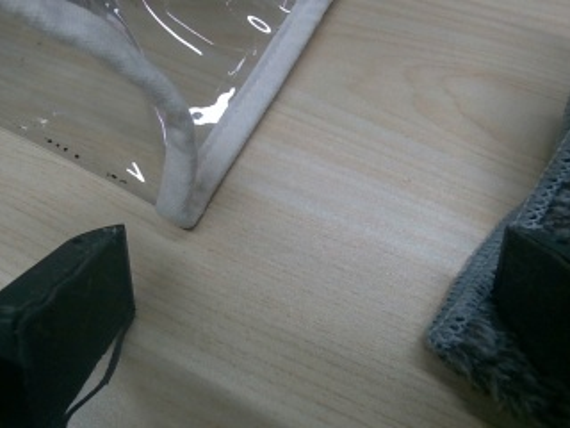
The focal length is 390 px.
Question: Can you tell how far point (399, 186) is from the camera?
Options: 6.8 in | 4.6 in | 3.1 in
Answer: 4.6 in

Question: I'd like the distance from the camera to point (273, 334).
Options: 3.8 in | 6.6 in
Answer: 3.8 in

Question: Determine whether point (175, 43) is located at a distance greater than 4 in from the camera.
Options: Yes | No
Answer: Yes

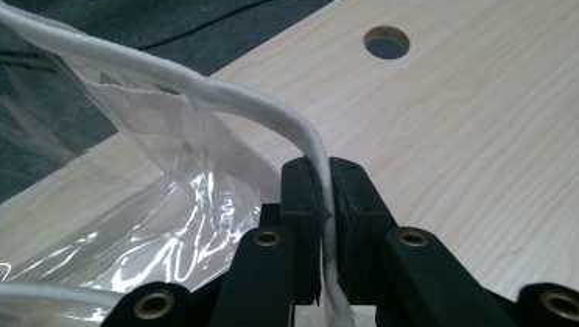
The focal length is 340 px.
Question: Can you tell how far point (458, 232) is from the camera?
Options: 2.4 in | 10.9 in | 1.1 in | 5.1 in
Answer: 10.9 in

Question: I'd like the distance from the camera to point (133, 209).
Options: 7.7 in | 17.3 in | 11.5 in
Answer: 11.5 in

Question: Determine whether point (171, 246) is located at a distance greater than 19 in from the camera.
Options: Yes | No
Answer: No

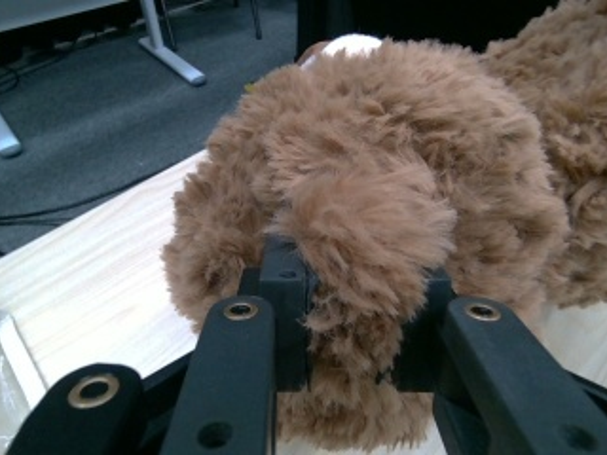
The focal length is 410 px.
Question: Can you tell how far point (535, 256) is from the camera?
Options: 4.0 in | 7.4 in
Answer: 4.0 in

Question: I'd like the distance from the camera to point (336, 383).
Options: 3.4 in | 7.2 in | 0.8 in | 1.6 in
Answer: 3.4 in

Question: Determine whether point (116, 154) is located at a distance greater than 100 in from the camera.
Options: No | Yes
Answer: No

